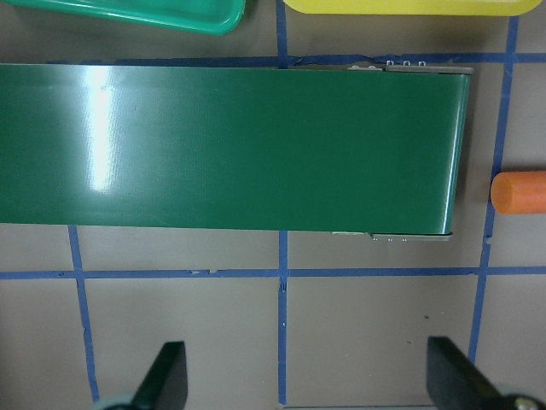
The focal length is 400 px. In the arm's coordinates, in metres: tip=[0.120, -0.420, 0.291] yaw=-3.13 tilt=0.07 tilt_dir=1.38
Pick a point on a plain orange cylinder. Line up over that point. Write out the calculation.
Plain orange cylinder: pixel (518, 192)
Where the gripper would land: (290, 222)
Error right in the picture ~ 0.237 m
Error up in the picture ~ 0.018 m
Picture right, in the arm's axes = (cos(yaw), sin(yaw)) = (cos(-3.13), sin(-3.13)) = (-1.000, -0.012)
Picture up, in the arm's axes = (-sin(yaw), cos(yaw)) = (0.012, -1.000)
Move = error right * picture right + error up * picture up = 0.237 * (-1.000, -0.012) + 0.018 * (0.012, -1.000) = (-0.237, -0.021) m
Goal = tip + move = (0.120, -0.420) + (-0.237, -0.021) = (-0.117, -0.441) m
Length of the move = sqrt((-0.237)**2 + (-0.021)**2) = 0.238 m
Lined up before moving (within 0.02 m)? 0.238 >= 0.02, so no
